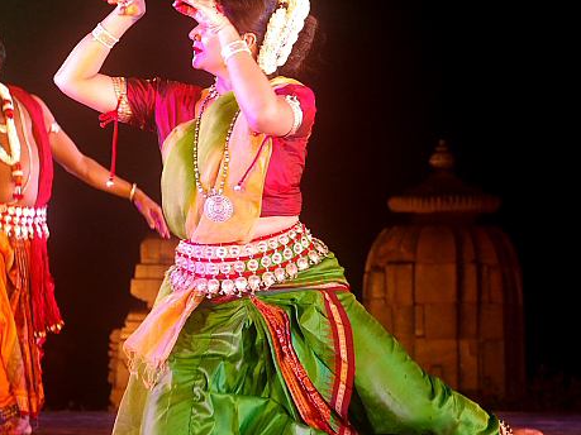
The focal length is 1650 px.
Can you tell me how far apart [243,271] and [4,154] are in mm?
1635

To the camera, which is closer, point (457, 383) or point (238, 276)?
point (238, 276)

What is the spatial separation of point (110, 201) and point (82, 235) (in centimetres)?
21

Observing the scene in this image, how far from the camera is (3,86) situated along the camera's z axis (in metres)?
5.84

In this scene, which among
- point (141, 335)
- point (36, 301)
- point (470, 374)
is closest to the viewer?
point (141, 335)

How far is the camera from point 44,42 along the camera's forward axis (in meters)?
6.34

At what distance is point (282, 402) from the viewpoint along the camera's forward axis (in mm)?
4370

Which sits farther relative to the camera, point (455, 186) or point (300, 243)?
point (455, 186)

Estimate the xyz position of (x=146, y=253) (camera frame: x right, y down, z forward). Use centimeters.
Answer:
(-61, 15, 693)

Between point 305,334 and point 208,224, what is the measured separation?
15.5 inches

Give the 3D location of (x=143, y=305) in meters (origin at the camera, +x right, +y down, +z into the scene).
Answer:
(-0.64, 0.38, 7.15)

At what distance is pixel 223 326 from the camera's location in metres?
4.40

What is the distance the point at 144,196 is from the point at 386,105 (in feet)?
4.39

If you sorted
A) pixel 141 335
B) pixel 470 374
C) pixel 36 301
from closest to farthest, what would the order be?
1. pixel 141 335
2. pixel 36 301
3. pixel 470 374

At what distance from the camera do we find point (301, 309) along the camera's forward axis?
4.41 metres

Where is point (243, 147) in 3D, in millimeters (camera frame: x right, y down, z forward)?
(-125, -188, 4415)

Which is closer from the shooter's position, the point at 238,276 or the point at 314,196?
the point at 238,276

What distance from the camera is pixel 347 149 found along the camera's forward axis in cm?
677

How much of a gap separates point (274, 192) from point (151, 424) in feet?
2.29

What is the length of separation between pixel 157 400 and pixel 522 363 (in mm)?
2984

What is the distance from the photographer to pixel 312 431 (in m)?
4.28

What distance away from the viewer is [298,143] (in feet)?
14.7

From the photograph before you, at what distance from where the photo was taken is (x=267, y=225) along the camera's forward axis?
4438mm
